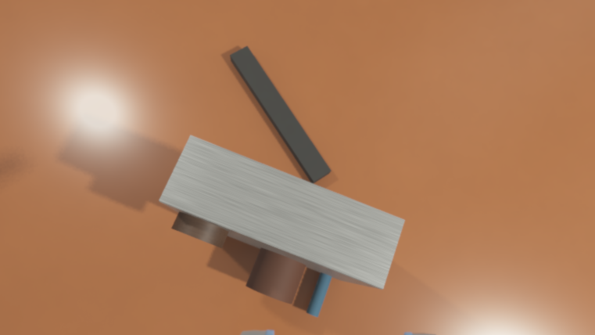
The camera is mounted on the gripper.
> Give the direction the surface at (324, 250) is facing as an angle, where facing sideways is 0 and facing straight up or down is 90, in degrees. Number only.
90
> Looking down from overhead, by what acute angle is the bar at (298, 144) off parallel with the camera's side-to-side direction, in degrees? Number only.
57
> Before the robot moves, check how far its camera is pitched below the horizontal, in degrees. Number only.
77
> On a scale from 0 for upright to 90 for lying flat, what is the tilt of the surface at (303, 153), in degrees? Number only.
90
